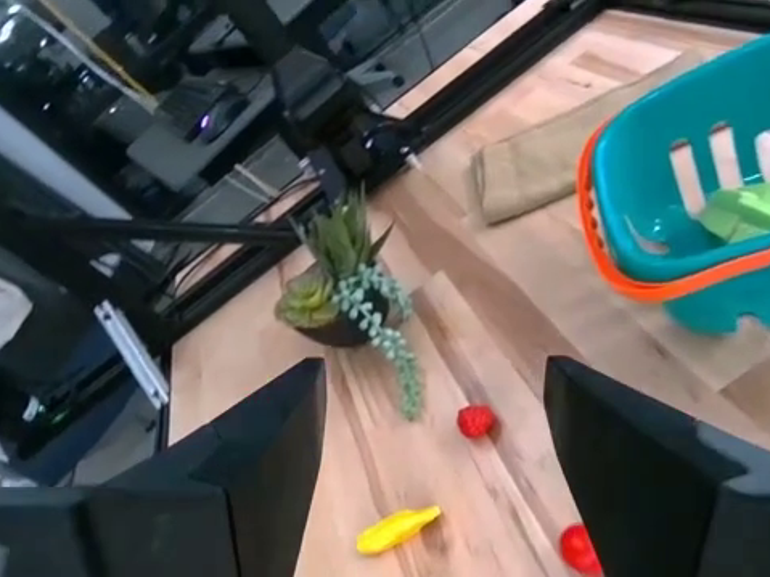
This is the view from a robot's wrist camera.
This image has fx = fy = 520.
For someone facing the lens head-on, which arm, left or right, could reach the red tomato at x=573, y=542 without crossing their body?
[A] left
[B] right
A
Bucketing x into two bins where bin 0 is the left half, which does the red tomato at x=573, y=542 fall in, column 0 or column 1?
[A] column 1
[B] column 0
A
